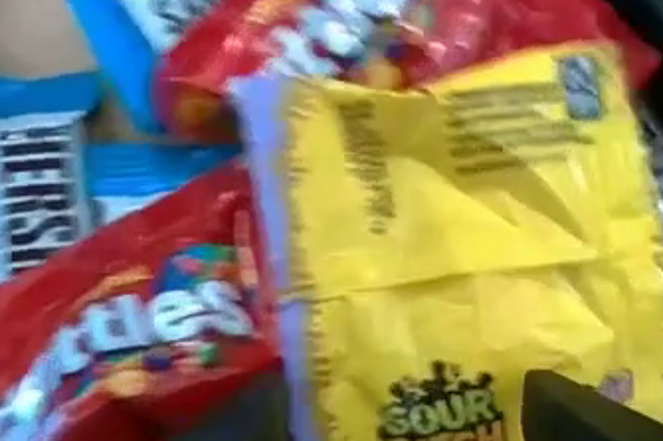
Query: fingertips to the yellow Sour Patch packet located at column 464, row 287, forward component along the gripper's axis only?
Result: 1.3 cm.
Query: To line the hand up with the yellow Sour Patch packet located at column 464, row 287, how far left or right, and how far up or down?
Result: 0.9 cm to the right, 1.5 cm up.
